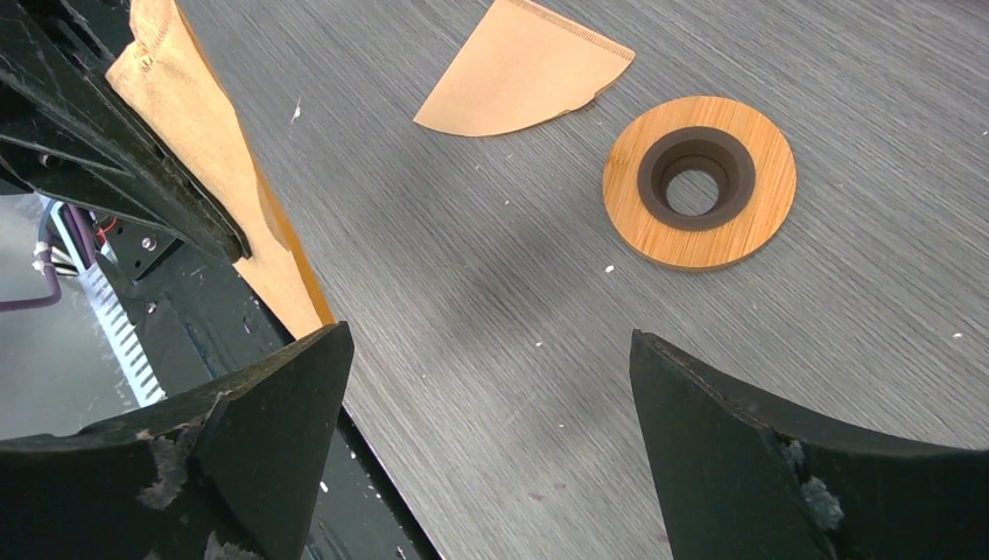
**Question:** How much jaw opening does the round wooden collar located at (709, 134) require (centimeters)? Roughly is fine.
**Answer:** 10 centimeters

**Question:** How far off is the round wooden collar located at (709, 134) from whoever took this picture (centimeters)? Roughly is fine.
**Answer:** 28 centimeters

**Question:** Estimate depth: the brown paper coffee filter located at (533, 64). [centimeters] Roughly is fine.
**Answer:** 34 centimeters

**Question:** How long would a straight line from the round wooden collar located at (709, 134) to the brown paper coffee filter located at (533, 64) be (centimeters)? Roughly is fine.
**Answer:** 13 centimeters

